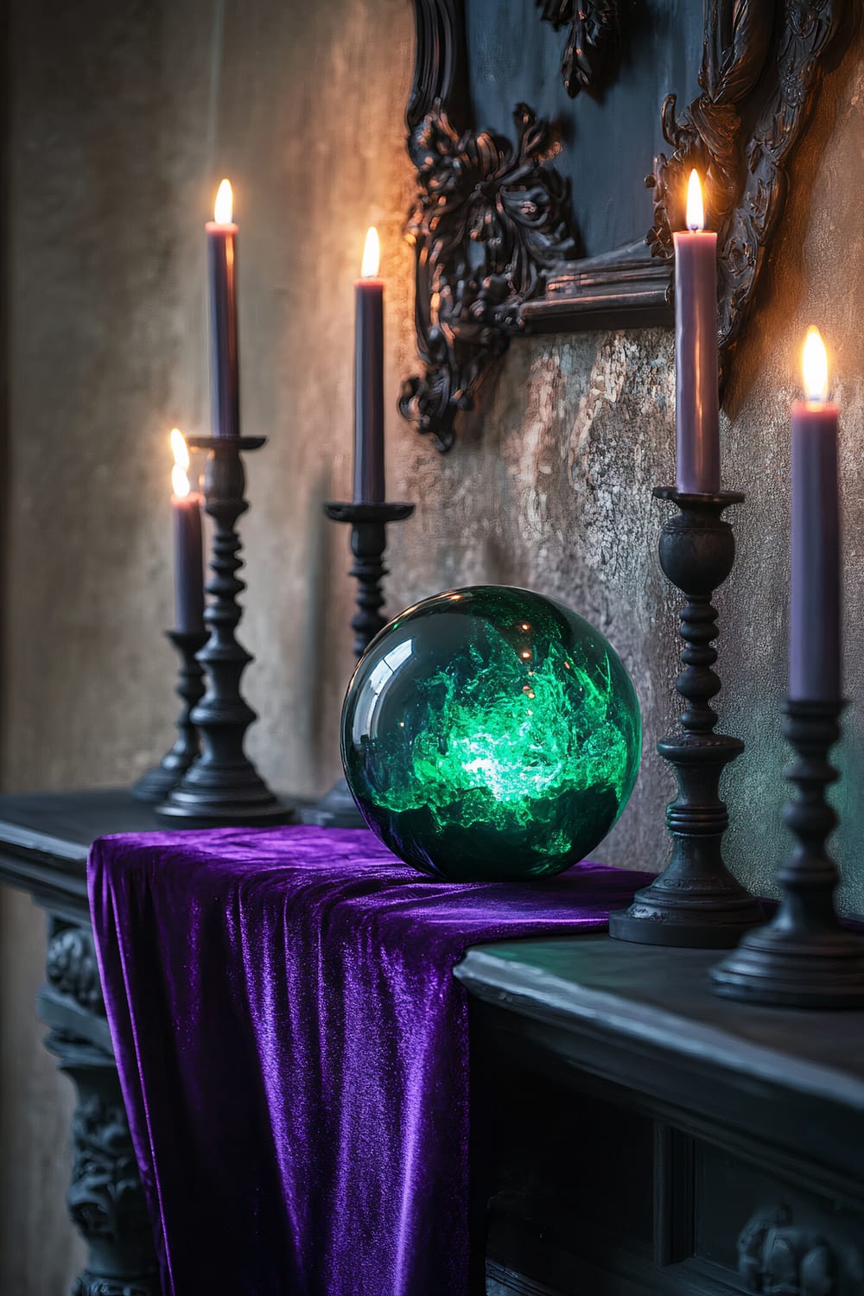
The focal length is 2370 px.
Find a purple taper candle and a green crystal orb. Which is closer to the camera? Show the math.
Purple taper candle: at (815, 536), depth ≈ 104.7 cm
Green crystal orb: at (490, 736), depth ≈ 123.9 cm
Compare the depths: 104.7 < 123.9
Closer to the camera: purple taper candle
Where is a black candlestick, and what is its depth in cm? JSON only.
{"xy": [695, 751], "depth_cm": 117.2}
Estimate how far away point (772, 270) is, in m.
1.34
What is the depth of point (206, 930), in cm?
135.6
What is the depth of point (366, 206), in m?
1.74
